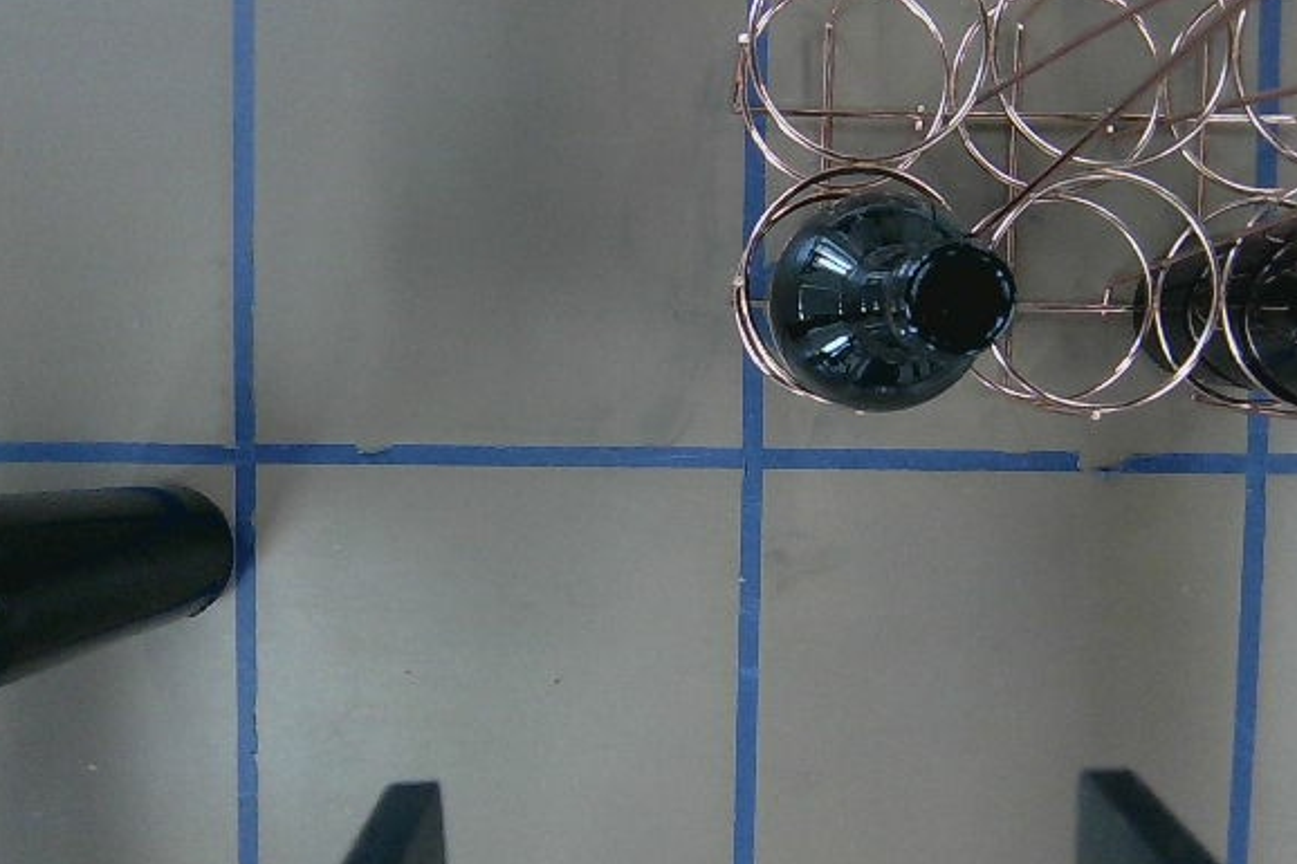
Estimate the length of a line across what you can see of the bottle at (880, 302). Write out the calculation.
Real span ~ 7.0 cm
Edge pixels: (803, 385), (956, 222)
Apparent span = sqrt((956 - 803)**2 + (385 - 222)**2) = 224 px
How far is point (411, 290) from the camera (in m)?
0.495
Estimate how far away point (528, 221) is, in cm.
49.2
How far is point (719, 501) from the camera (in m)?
0.497
